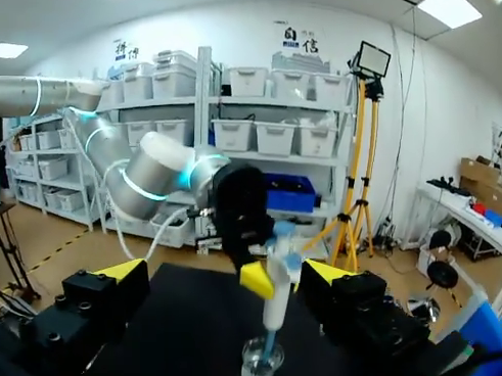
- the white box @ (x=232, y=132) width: 0.26 meters
